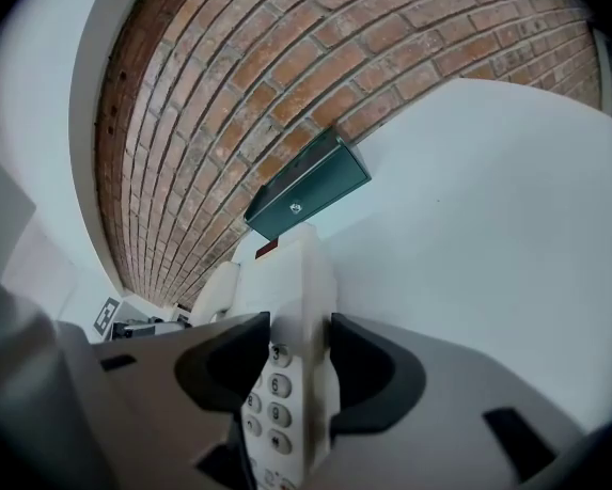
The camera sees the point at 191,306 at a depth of 1327 mm.
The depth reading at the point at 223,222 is 520 mm.
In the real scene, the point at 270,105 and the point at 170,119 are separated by 276 mm, point to point.
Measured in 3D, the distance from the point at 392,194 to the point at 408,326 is 145 mm.
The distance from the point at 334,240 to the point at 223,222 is 454 mm.
